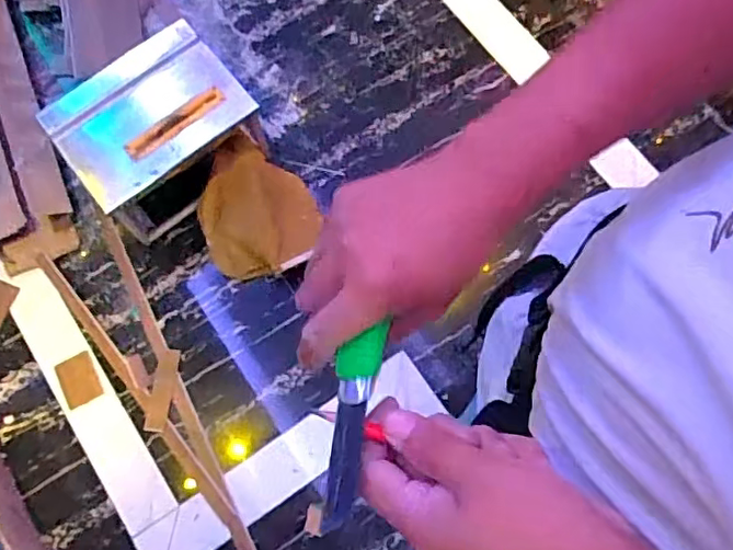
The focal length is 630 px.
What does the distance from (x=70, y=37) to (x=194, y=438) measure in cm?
100.4

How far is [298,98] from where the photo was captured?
155.0 centimetres

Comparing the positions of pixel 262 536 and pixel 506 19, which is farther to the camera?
pixel 506 19

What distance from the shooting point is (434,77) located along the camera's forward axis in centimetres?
156.3

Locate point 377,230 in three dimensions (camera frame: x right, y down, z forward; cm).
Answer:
(0.6, -2.4, 33.9)

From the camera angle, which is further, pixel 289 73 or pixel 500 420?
pixel 289 73

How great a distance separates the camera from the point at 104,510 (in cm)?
127.4

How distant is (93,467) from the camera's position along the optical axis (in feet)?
4.241

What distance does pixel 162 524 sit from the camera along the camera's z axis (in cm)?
127.2

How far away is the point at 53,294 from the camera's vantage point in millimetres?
1385

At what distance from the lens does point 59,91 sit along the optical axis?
1.505m

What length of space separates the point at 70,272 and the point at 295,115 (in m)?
0.639

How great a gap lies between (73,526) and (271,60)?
1.135 m

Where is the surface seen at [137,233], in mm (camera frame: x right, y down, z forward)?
(-517, -93, 1408)

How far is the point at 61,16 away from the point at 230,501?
1.225m

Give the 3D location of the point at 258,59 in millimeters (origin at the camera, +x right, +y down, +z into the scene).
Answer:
(-269, -532, 1556)

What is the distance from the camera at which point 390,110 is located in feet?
5.088

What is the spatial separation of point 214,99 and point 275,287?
426mm

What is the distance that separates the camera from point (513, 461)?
0.308 meters

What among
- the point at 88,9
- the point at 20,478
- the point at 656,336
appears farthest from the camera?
the point at 88,9

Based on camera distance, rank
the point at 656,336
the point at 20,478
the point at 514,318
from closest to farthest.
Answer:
the point at 656,336 < the point at 514,318 < the point at 20,478

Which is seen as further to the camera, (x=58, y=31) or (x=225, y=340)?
(x=58, y=31)

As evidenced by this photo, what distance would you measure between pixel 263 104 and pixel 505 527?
1.396 meters
